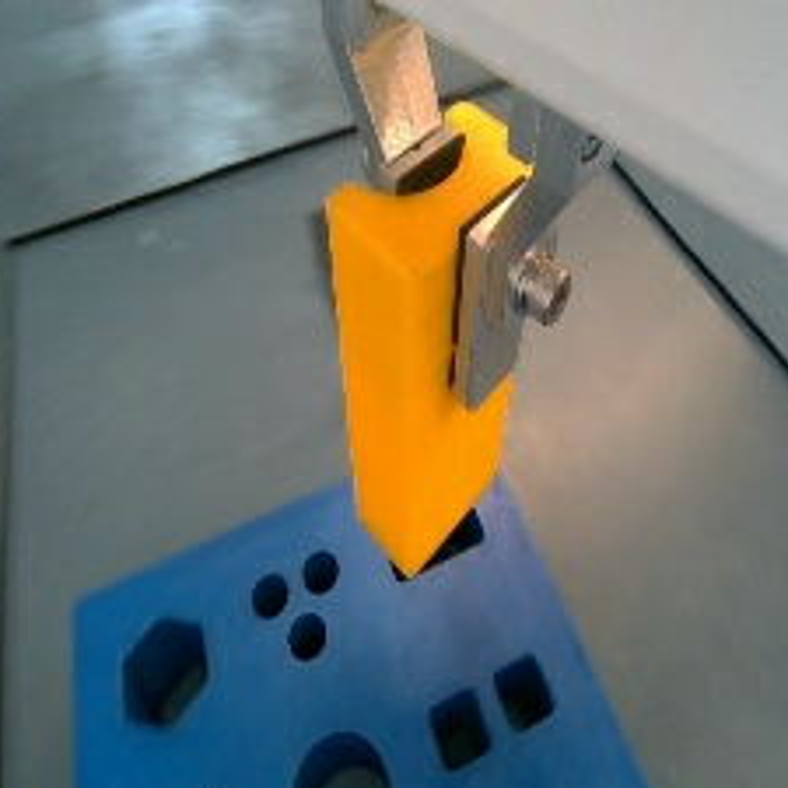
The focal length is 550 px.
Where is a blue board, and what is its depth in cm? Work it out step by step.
Position in the image: (218, 688)
Edges: (75, 689), (597, 689)
Span in pixels = 597 - 75 = 522 px
Physical span: about 24.3 cm
Depth = focal length * physical span / span in pixels = 550 * 24.3 / 522 = 25.6 cm
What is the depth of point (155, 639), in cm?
27.5
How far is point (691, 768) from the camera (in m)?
0.280
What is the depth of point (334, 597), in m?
0.275
